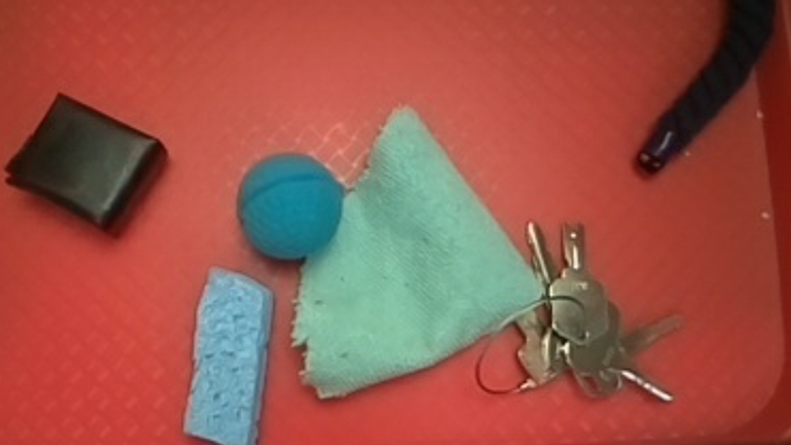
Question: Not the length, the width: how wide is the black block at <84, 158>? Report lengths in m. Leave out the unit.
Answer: 0.049

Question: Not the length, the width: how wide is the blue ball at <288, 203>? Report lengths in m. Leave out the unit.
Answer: 0.037

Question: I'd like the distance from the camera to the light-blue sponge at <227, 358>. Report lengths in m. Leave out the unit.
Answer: 0.269

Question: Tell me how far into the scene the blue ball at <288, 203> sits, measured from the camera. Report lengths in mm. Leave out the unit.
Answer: 253

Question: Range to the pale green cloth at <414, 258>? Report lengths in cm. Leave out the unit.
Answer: 27.5

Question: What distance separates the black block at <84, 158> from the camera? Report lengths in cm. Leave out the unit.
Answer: 27.2

